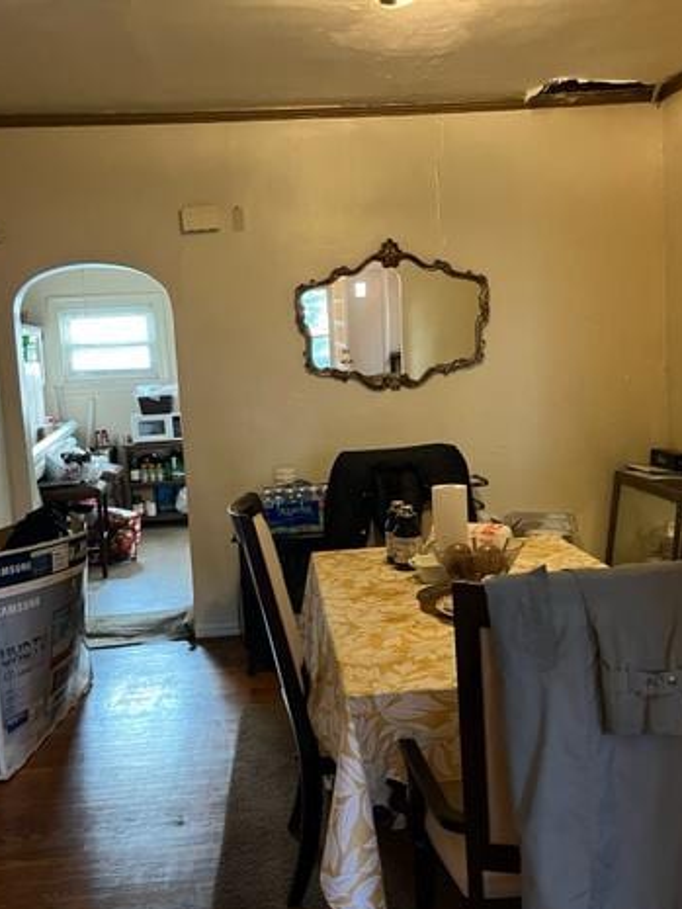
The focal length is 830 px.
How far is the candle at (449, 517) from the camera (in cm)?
235.2
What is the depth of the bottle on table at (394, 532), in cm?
265.8
